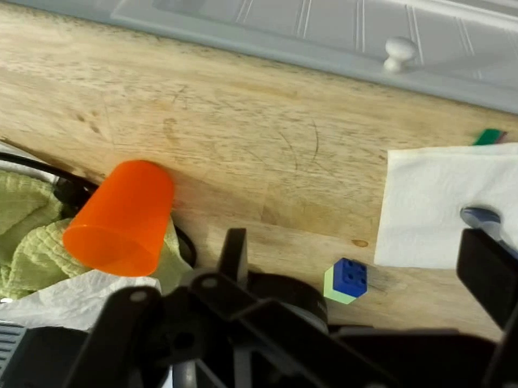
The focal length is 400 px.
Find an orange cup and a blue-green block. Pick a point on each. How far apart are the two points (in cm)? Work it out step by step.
Orange cup: at (121, 218), depth ≈ 30.7 cm
Blue-green block: at (347, 281), depth ≈ 42.1 cm
Gap in the image plane ≈ 20.8 cm
Depth gap = 42.1 - 30.7 = 11.4 cm
Straight-line distance = √(gap in the image plane² + depth gap²) = √(20.8² + 11.4²) = 23.7 cm
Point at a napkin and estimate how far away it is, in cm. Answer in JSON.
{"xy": [434, 210], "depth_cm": 35.4}
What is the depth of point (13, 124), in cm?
34.7
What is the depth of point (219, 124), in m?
0.32
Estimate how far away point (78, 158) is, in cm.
37.1
